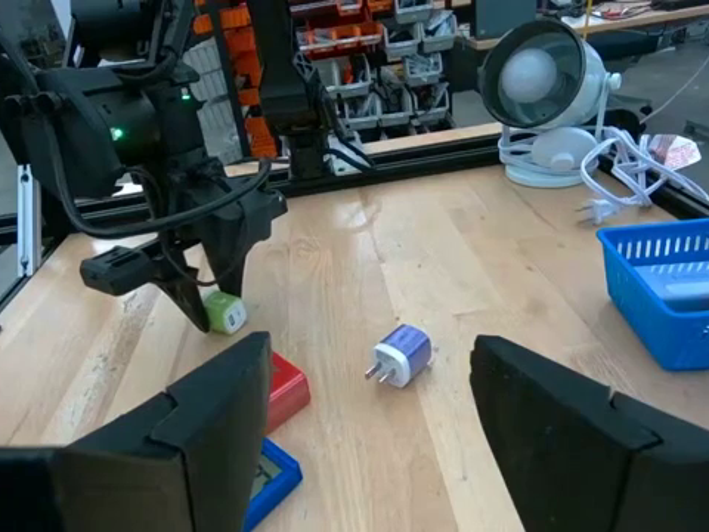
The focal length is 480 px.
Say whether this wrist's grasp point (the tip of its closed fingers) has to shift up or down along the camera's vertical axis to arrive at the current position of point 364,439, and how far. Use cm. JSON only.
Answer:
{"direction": "down", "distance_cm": 9.5}

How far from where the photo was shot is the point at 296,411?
33.6 centimetres

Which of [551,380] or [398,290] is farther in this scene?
[398,290]

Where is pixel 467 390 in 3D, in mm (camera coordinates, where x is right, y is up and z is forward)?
(78, -87, 340)

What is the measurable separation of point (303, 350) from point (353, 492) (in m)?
0.135

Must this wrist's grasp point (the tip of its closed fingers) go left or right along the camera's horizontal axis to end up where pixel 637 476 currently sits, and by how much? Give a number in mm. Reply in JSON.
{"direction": "right", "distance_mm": 30}

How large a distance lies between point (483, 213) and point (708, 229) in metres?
0.219

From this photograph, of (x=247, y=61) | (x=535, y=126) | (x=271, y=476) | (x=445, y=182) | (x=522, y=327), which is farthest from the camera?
(x=247, y=61)

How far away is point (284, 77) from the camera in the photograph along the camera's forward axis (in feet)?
1.878

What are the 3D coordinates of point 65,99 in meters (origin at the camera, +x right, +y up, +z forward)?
(-0.167, 0.096, 0.264)

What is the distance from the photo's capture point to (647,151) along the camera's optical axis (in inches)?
21.15

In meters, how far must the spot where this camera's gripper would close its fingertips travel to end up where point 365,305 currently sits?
0.328

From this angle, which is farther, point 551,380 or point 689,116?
point 689,116

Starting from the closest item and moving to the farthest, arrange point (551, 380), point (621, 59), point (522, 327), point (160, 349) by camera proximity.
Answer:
point (551, 380) < point (522, 327) < point (160, 349) < point (621, 59)

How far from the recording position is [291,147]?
646 mm

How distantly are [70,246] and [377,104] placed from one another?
1900 mm

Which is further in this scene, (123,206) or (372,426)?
(123,206)

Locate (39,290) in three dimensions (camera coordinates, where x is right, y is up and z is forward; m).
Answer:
(-0.371, -0.029, 0.535)

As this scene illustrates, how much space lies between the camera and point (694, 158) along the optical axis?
0.501m

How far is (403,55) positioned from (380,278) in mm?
1886

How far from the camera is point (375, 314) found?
42.4 cm

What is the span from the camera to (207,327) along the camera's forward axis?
0.419 metres

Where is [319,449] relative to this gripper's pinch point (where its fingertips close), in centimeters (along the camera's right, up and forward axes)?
(-2.6, -10.1, 20.0)

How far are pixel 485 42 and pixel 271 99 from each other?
5.821ft

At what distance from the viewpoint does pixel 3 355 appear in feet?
1.420

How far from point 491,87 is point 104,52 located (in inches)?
16.02

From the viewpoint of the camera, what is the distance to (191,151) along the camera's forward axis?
353mm
